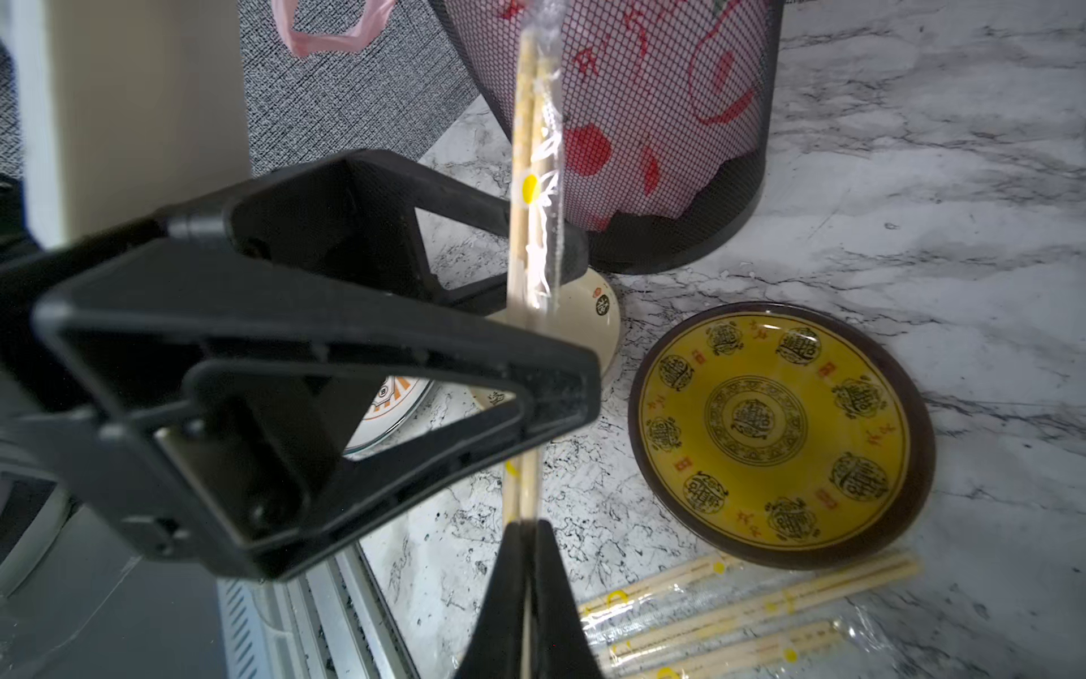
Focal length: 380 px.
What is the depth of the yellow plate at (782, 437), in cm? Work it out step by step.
True size: about 15.0 cm
Opposite edges: (712, 543), (851, 327)
Apparent size = sqrt((851 - 712)^2 + (543 - 327)^2) = 257 px
Depth = focal length * true size / apparent size = 380 * 15.0 / 257 = 22.2 cm
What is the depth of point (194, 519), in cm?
7.2
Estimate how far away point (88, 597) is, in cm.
45.3
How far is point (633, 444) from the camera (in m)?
0.25
